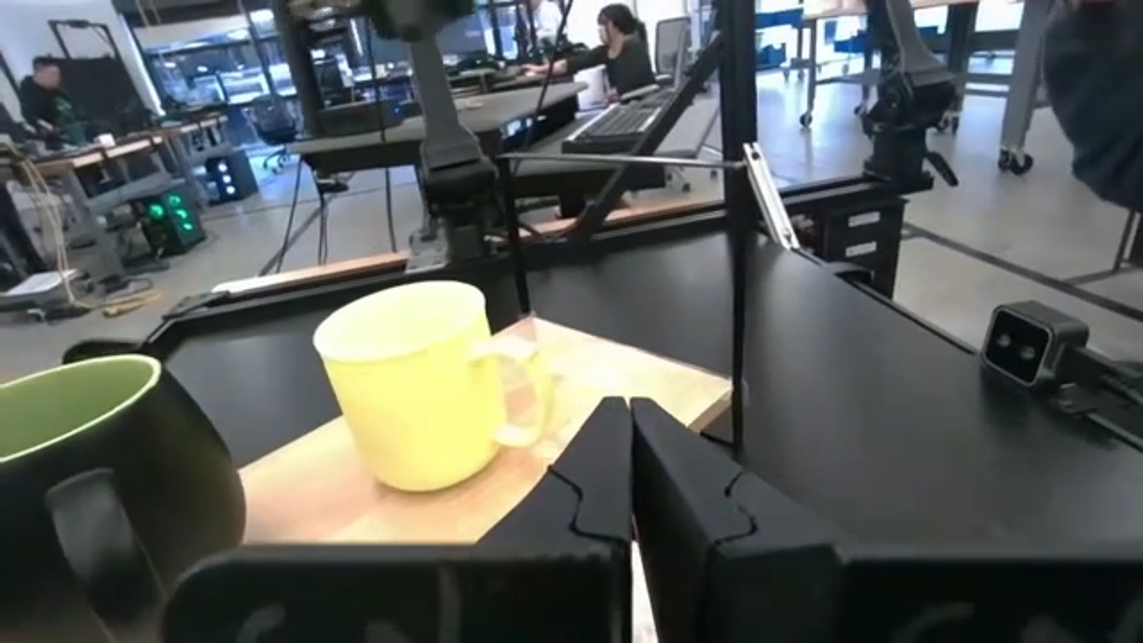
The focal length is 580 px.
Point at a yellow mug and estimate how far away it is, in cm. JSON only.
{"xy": [411, 350], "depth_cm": 26.6}
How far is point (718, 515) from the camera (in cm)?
6.3
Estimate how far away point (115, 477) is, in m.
0.211
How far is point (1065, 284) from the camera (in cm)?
209.7
